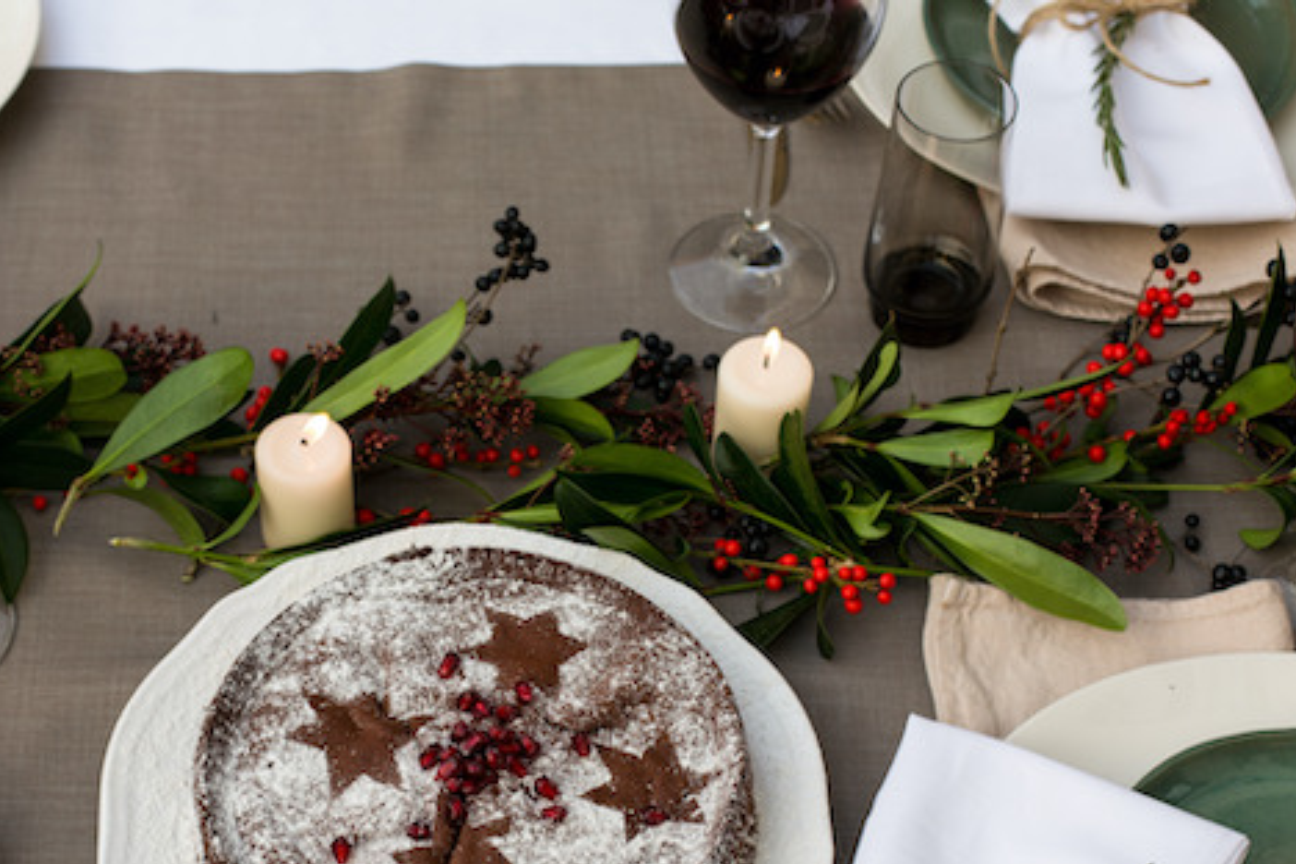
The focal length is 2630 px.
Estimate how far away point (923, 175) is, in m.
1.264
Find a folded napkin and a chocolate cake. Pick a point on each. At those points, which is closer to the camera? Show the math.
Folded napkin: at (1073, 654), depth ≈ 117.8 cm
Chocolate cake: at (472, 804), depth ≈ 105.1 cm
Comparison: 105.1 < 117.8
Closer: chocolate cake
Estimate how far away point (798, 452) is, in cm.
119.2
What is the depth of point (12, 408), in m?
1.259
